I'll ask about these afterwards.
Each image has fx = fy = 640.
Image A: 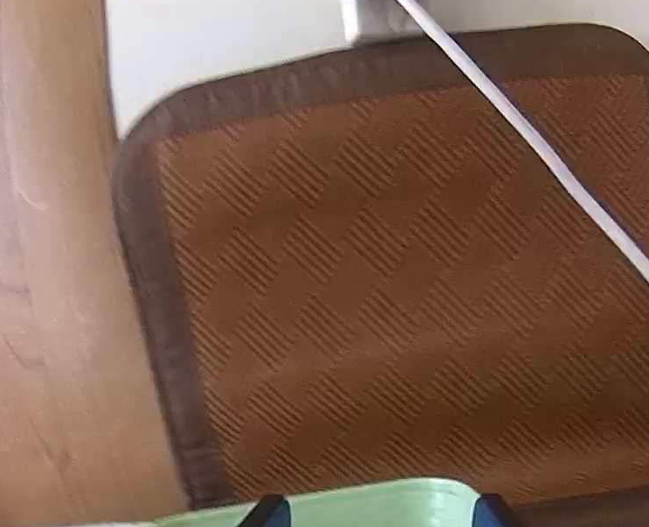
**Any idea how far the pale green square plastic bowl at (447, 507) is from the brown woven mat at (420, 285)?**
15.4cm

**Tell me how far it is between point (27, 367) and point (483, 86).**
38.5cm

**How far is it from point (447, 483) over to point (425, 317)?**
12.8cm

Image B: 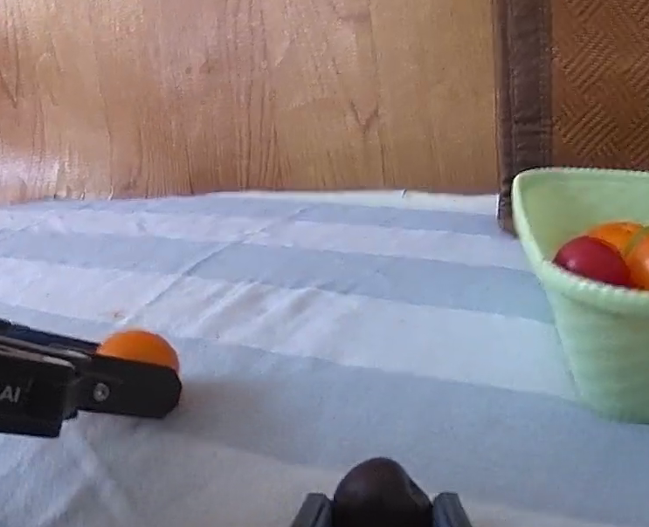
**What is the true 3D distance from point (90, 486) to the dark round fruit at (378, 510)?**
11.3cm

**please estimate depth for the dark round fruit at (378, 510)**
12.9cm

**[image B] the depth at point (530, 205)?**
29.8cm

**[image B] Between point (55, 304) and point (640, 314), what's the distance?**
29.8cm

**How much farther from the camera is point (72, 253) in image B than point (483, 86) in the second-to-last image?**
14.1cm

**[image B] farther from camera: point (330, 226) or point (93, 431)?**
Point (330, 226)

